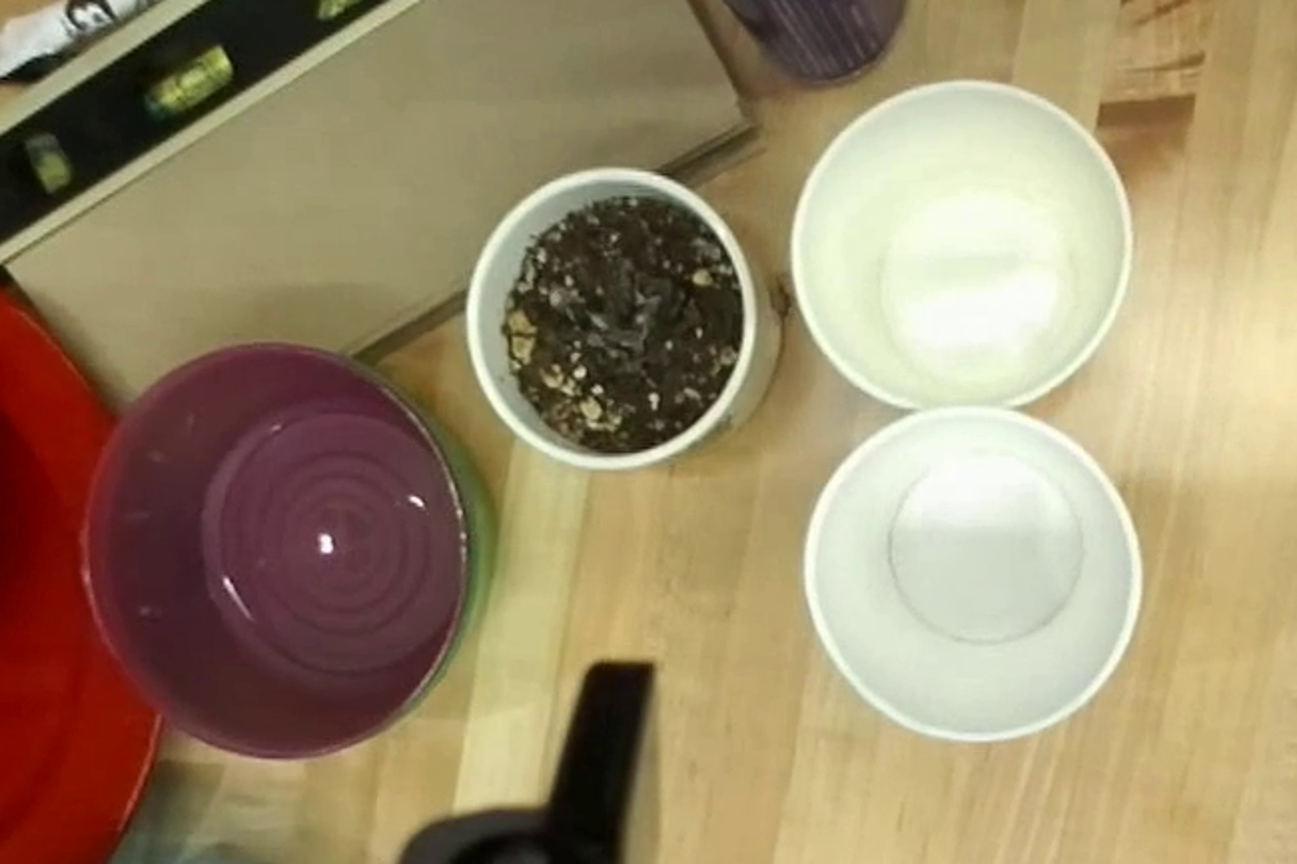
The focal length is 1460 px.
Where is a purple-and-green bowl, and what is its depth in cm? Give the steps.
Location: (286, 505)
Opposite edges: (119, 421), (432, 682)
Span in the image = sqrt((432 - 119)**2 + (682 - 421)**2) = 408 px
Physical span ~ 11.8 cm
Distance = focal length * physical span / span in the image = 1460 * 11.8 / 408 = 42.2 cm
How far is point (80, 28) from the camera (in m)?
0.461
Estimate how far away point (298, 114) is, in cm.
44.7
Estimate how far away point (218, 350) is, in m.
0.424
